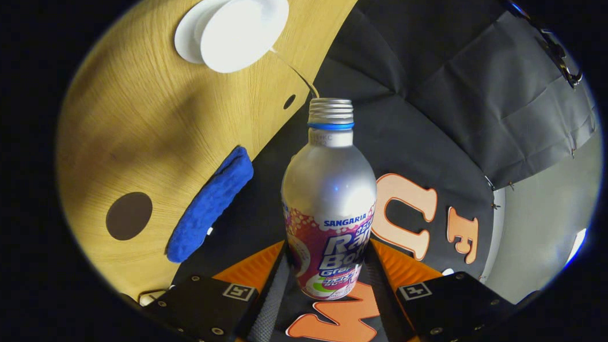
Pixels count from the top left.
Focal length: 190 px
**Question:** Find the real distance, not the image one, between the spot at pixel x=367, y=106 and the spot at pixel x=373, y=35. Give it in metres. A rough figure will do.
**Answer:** 0.35 m

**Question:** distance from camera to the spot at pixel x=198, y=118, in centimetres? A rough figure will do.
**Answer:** 20 cm

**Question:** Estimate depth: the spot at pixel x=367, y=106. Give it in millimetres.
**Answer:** 584 mm

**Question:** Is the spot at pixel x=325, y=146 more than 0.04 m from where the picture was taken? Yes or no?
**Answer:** Yes

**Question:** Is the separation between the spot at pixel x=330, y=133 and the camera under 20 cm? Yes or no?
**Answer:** Yes

